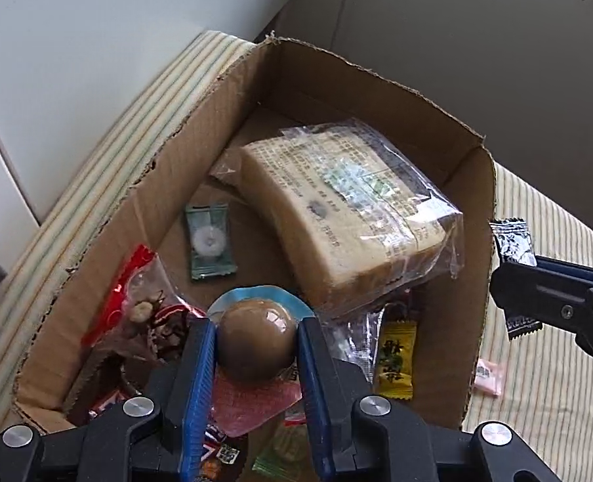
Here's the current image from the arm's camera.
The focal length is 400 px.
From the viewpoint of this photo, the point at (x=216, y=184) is 24.0 cm away.
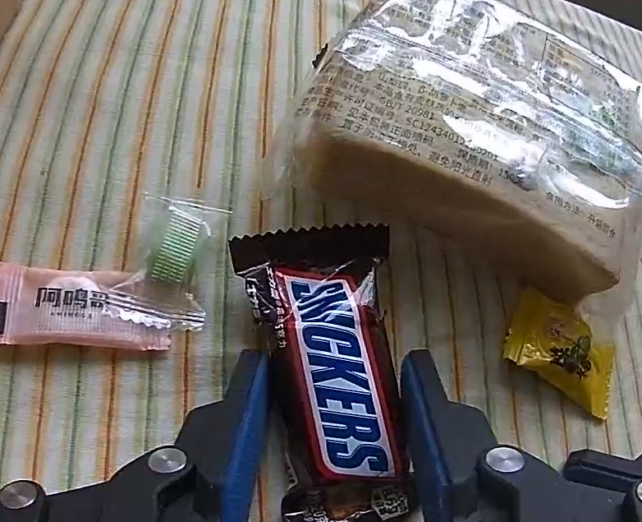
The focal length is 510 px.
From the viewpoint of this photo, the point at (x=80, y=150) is 13.7 cm away.
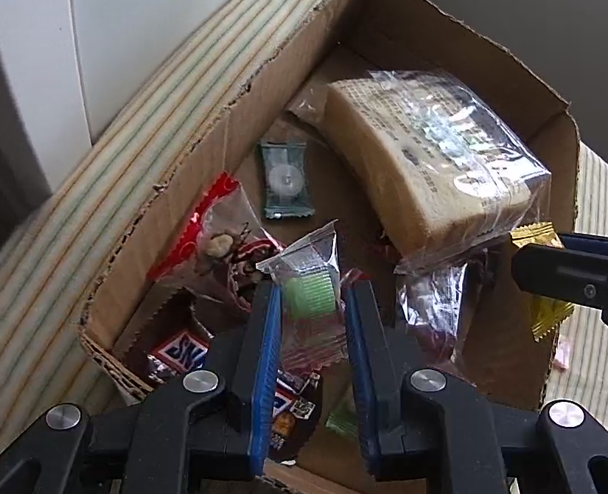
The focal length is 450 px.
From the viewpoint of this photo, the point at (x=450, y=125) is 21.2 cm away.
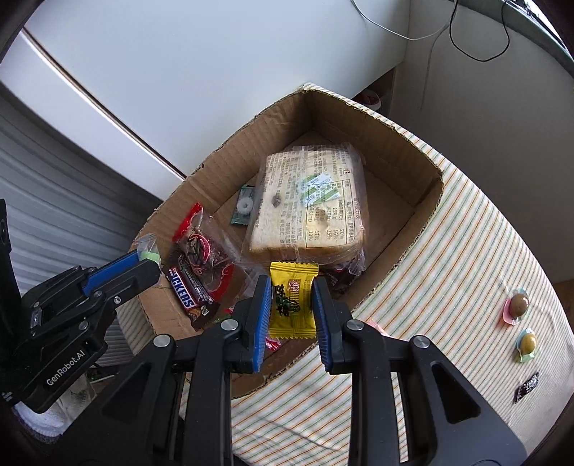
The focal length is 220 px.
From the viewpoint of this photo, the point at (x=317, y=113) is 23.0 cm away.
